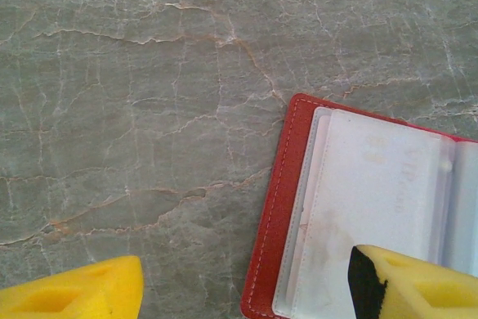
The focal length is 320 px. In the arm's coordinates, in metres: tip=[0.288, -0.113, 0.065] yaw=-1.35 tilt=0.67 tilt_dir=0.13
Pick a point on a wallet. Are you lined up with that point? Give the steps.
Wallet: at (360, 177)
Spot straight below the gripper: (238, 245)
Offset right in the image ≈ 0.056 m
Offset up in the image ≈ 0.029 m
Image right, in the arm's axes = (cos(yaw), sin(yaw)) = (cos(-1.35), sin(-1.35)) = (0.219, -0.976)
Image up, in the arm's axes = (-sin(yaw), cos(yaw)) = (0.976, 0.219)
Move = offset right × image right + offset up × image up = 0.056 × (0.219, -0.976) + 0.029 × (0.976, 0.219) = (0.041, -0.048) m
New position = tip + move = (0.288, -0.113) + (0.041, -0.048) = (0.329, -0.161) m
Distance to move = √(0.041² + (-0.048)²) = 0.063 m
Lined up (within 0.02 m)? 0.063 ≥ 0.02, so no
